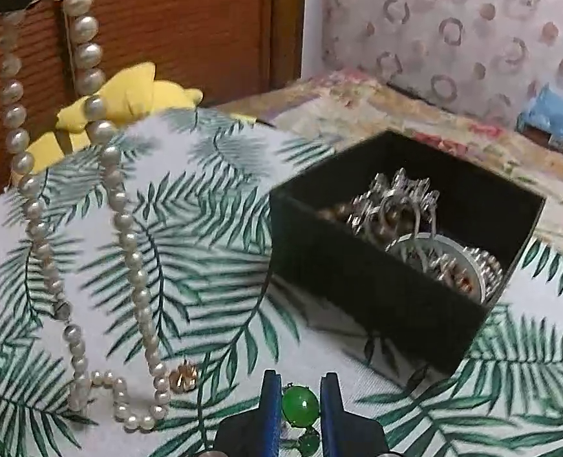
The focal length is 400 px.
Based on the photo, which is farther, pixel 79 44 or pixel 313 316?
pixel 313 316

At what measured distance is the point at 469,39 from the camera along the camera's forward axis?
1.686 m

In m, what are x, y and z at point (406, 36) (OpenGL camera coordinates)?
(0.647, 1.053, -1.892)

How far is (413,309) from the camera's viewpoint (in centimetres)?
17.9

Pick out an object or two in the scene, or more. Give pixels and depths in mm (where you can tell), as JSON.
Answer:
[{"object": "pearl necklace", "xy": [118, 201]}, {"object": "leaf-print cloth", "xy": [529, 421], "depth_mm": 157}, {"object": "green pendant", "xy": [300, 406], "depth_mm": 113}, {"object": "black box", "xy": [368, 291], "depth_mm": 197}]

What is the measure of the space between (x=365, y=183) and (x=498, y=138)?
3.713 ft

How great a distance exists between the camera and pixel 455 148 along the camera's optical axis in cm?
109.0

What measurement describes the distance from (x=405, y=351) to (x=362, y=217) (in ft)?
0.258

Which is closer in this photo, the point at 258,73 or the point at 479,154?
the point at 479,154

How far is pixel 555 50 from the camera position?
4.685ft

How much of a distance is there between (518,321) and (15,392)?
0.303m

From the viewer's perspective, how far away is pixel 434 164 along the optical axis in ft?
0.883

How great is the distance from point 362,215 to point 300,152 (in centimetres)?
16.9

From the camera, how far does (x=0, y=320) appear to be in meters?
0.215

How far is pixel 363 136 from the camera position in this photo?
1.125m

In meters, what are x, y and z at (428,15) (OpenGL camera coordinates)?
(0.728, 1.135, -1.756)

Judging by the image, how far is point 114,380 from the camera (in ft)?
0.595

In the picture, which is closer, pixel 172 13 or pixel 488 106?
pixel 172 13
